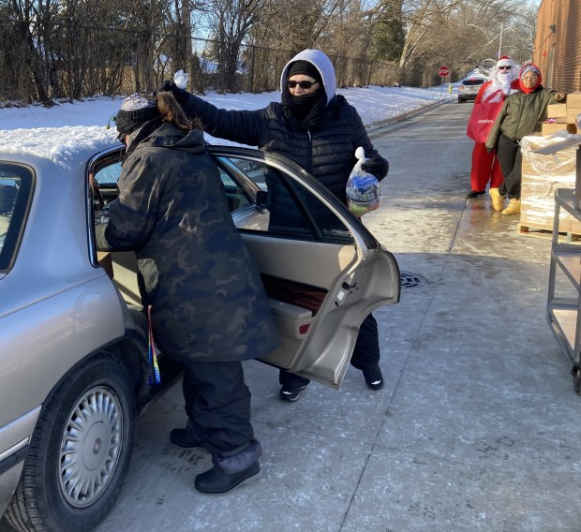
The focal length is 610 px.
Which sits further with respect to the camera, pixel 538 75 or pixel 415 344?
pixel 538 75

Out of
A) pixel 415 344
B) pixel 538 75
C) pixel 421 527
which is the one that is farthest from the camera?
pixel 538 75

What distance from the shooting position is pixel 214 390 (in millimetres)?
2602

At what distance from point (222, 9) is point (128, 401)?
22347 mm

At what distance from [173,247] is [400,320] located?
2.55 m

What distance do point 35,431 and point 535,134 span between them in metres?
6.38

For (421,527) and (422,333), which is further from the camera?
(422,333)

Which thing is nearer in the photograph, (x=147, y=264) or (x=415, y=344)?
(x=147, y=264)

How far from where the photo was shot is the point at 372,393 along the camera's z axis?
355 centimetres

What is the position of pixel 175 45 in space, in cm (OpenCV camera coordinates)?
(-357, -686, 1900)

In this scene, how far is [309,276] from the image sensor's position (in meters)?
3.07

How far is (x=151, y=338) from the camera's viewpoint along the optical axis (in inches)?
101

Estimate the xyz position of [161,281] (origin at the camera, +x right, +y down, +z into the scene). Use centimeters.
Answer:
(-53, 6, 250)

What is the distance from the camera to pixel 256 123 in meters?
3.42

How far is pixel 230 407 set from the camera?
104 inches

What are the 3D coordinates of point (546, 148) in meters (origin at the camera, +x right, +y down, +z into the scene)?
(1.38, -0.64, 3.30)

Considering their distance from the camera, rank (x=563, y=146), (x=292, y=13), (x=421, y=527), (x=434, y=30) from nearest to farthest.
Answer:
(x=421, y=527), (x=563, y=146), (x=292, y=13), (x=434, y=30)

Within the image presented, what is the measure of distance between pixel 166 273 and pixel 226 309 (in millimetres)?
284

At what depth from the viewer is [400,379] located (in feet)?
12.2

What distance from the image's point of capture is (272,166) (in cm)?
285

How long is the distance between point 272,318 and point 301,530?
0.87 meters

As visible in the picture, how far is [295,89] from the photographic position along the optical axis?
3.22 meters

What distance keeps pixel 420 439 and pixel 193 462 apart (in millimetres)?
1127
